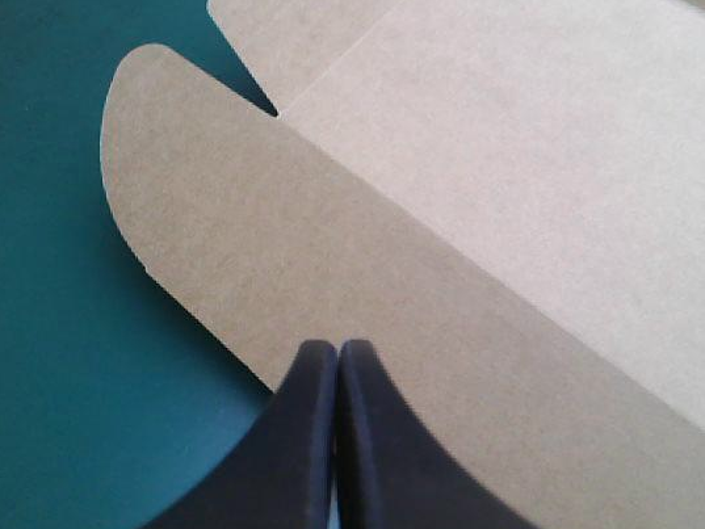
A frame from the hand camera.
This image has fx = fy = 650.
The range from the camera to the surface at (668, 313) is 10.8 inches.
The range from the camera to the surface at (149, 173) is 13.1 inches.
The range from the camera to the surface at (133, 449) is 12.2 inches.
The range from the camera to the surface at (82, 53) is 17.1 inches.
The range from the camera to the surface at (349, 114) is 12.7 inches.
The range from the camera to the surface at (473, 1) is 13.6 inches.
